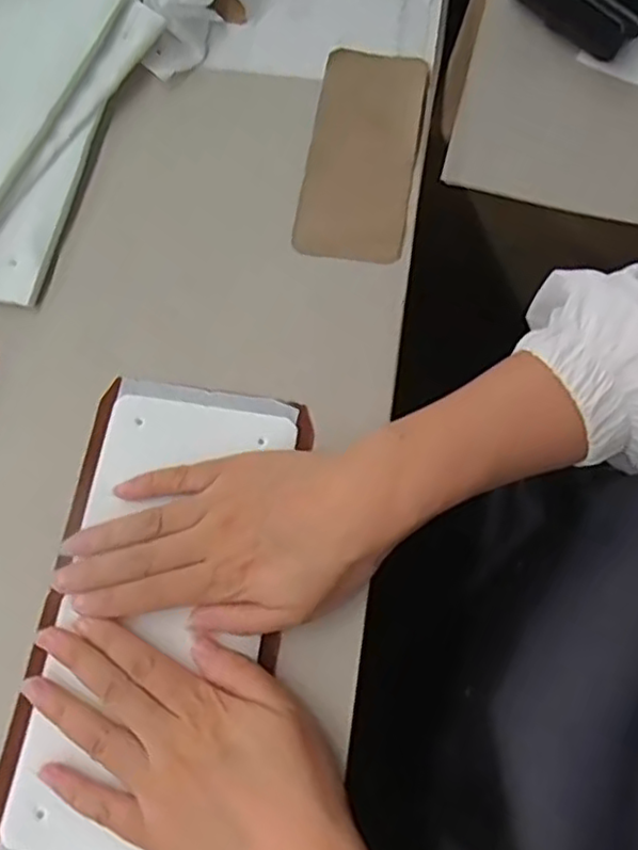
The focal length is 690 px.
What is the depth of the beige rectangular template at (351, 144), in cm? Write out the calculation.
Edges: (377, 54), (344, 260)
Physical span ≈ 14.0 cm
Apparent span = √((377 - 344)² + (260 - 54)²) = 209 px
Depth = focal length × physical span / apparent span = 690 × 14.0 / 209 = 46.2 cm
